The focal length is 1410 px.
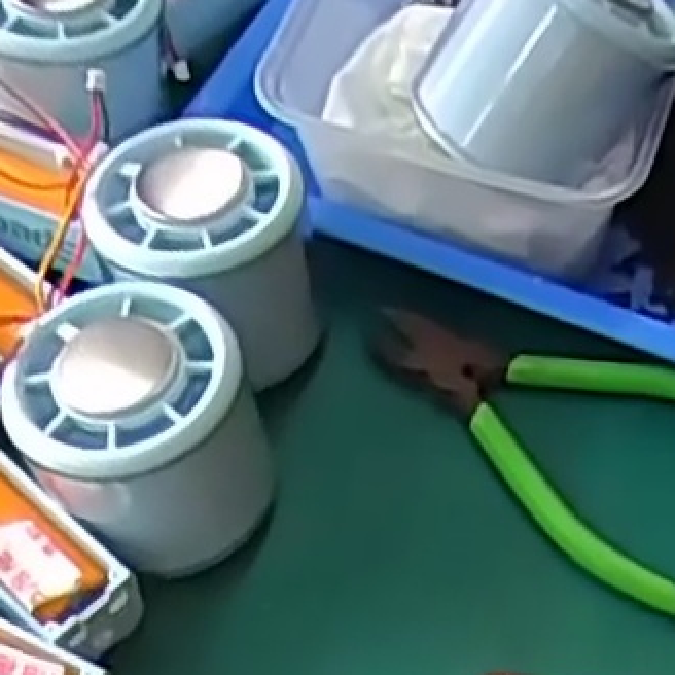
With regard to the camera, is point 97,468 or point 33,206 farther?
point 33,206

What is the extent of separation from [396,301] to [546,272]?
0.047m

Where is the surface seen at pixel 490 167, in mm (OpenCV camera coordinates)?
(41, -45, 382)

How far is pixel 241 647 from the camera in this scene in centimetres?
37.9

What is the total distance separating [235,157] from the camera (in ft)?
1.295

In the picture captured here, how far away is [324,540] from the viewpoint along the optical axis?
0.393m

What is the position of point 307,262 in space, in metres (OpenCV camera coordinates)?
(-0.009, -0.022, 0.431)

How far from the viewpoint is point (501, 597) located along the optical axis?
1.244 feet

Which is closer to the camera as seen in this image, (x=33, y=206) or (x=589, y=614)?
(x=589, y=614)

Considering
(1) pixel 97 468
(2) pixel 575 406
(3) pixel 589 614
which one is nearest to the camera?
(1) pixel 97 468

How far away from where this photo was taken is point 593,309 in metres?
0.400

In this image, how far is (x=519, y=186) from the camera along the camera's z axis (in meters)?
0.380

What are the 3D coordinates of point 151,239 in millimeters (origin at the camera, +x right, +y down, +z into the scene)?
(-48, -25, 381)

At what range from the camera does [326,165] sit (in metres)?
0.422

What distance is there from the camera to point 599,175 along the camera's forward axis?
0.396m

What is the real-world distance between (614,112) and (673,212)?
0.209 feet

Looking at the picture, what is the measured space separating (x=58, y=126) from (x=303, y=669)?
17.3 cm

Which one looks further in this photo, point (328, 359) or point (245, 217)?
point (328, 359)

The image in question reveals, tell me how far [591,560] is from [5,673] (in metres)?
0.154

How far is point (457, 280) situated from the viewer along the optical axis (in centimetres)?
41.4

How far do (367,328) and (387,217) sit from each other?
0.034 m

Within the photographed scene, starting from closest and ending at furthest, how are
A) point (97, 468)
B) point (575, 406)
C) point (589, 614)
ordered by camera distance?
point (97, 468)
point (589, 614)
point (575, 406)

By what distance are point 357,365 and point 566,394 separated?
6.3 centimetres
